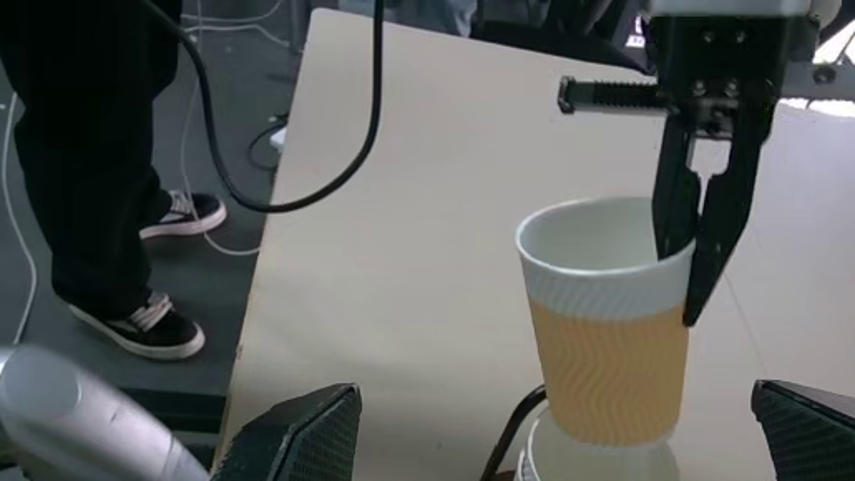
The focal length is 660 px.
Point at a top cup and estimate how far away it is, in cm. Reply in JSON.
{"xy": [605, 297], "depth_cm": 21.9}
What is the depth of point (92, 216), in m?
0.994
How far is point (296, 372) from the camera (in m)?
0.411
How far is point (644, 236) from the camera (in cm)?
25.6
